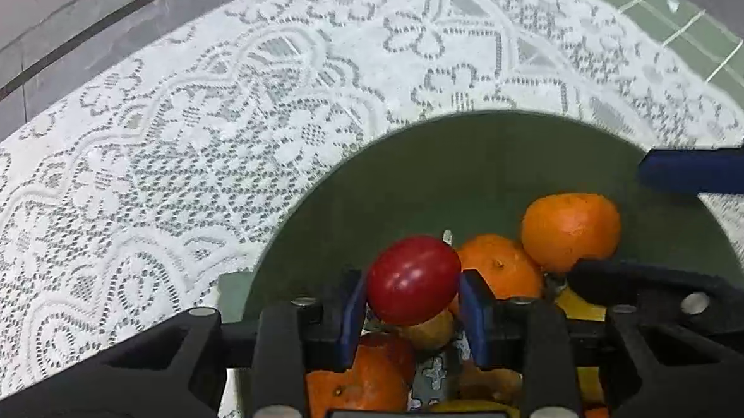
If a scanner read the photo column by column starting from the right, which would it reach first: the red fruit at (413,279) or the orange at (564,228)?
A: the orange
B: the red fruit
A: the orange

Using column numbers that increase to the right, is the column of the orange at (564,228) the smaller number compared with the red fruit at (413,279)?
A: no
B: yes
A: no

